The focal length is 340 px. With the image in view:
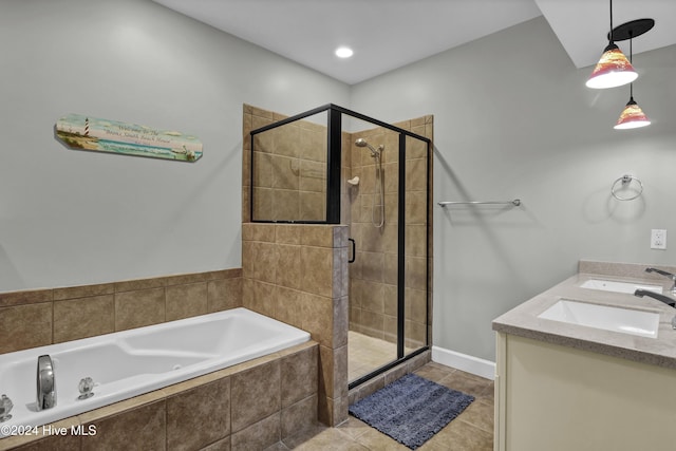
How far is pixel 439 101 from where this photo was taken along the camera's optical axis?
2938mm

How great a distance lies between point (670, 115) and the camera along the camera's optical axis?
6.36 feet

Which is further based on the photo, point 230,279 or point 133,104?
point 230,279

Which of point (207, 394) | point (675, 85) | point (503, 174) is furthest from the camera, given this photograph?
point (503, 174)

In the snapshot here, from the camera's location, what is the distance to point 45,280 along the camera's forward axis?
1886 mm

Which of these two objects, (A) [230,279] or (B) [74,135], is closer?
(B) [74,135]

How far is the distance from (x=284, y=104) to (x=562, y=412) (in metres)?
2.78

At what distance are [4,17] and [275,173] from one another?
1698mm

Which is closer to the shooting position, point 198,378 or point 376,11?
point 198,378

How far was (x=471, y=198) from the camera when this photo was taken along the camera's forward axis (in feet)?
9.03

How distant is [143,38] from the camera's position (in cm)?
220

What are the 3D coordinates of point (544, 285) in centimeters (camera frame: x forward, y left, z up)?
(240, -145, -42)

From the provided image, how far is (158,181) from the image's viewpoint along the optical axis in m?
2.27

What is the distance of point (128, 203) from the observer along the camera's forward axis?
215 centimetres

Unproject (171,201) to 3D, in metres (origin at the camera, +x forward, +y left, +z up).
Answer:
(2.34, 1.13, 0.17)

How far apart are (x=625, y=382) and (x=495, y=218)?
168 cm

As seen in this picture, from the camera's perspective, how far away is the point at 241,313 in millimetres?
2574

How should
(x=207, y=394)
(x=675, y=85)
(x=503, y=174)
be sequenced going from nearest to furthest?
(x=207, y=394)
(x=675, y=85)
(x=503, y=174)

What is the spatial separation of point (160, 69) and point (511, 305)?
2.98 m

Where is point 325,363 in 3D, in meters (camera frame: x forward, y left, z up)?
(2.06, 0.07, -0.83)

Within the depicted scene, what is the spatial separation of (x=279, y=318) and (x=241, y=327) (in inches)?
11.5

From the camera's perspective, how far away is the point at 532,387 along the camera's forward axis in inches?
49.0

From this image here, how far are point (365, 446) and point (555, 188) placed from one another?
2029 millimetres
